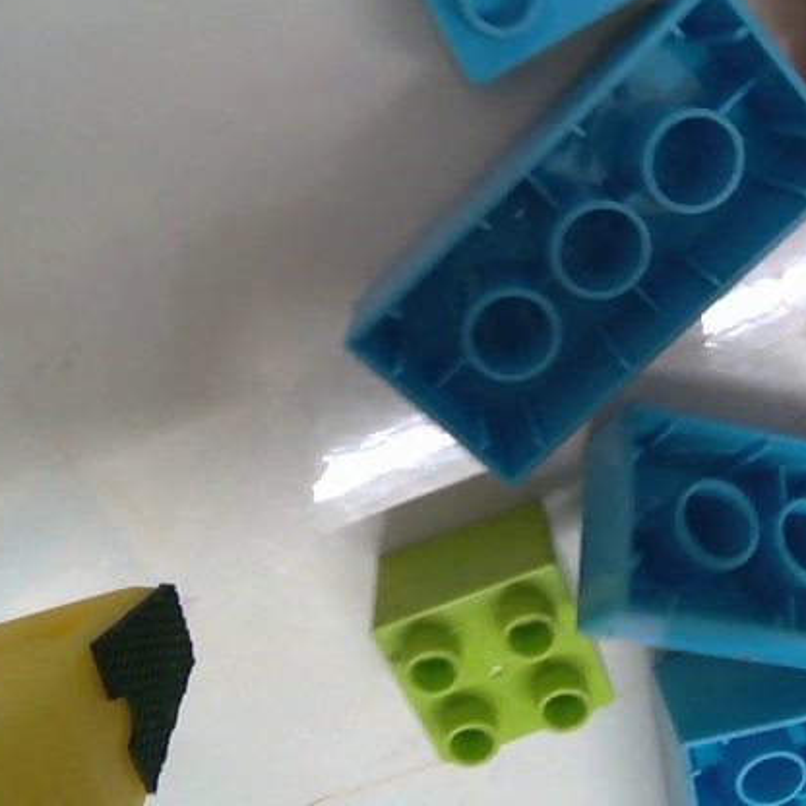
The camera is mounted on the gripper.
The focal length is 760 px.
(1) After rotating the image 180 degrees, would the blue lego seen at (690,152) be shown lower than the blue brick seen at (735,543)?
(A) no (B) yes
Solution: (B)
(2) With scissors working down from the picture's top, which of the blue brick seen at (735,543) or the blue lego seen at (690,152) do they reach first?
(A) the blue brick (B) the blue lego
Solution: (B)
